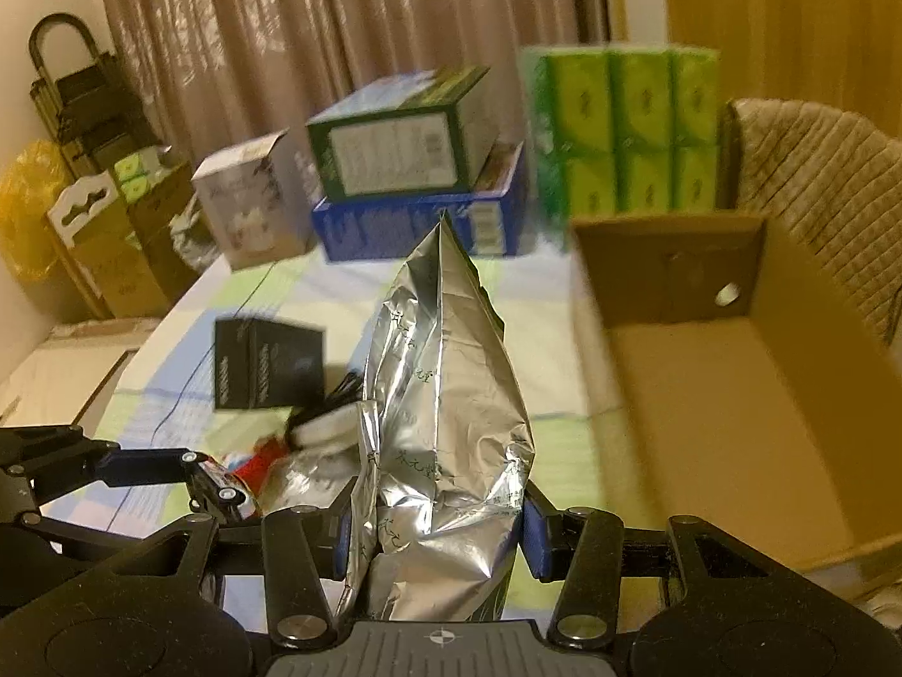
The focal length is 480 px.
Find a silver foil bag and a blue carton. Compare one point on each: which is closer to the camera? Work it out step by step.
Silver foil bag: at (455, 433), depth ≈ 13.0 cm
Blue carton: at (384, 225), depth ≈ 61.9 cm
Comparison: 13.0 < 61.9
Answer: silver foil bag
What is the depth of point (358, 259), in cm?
66.6
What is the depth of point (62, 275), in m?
1.267
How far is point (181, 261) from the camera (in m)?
1.279
